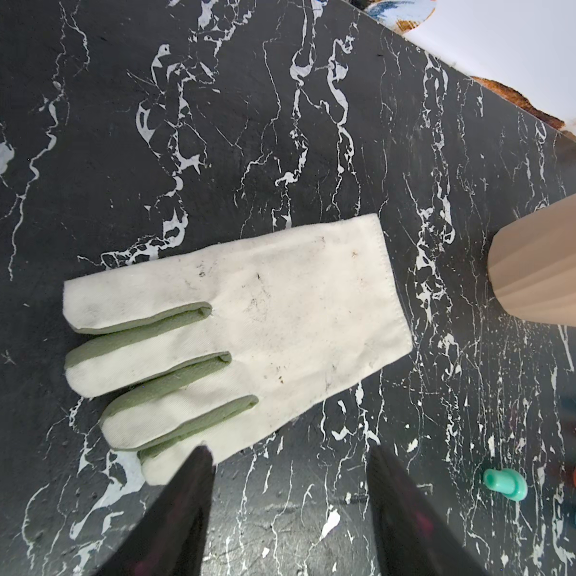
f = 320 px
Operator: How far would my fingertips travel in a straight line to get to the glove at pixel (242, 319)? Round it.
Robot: about 15 cm
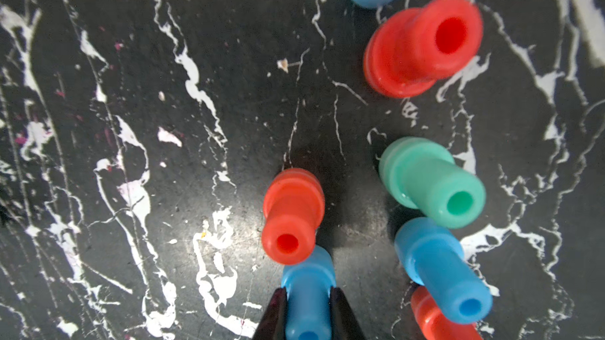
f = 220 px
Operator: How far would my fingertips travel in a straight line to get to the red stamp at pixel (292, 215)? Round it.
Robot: about 4 cm
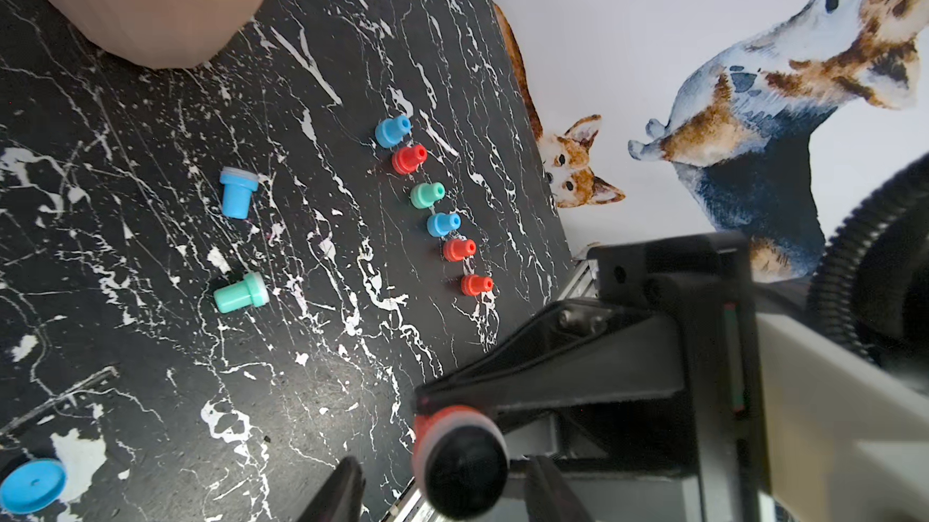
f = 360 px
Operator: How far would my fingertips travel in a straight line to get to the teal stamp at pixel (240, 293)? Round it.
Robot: about 24 cm
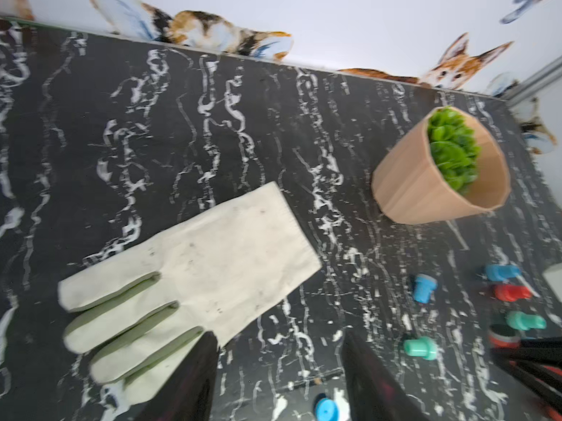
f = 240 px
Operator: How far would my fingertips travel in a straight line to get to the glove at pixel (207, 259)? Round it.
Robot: about 20 cm
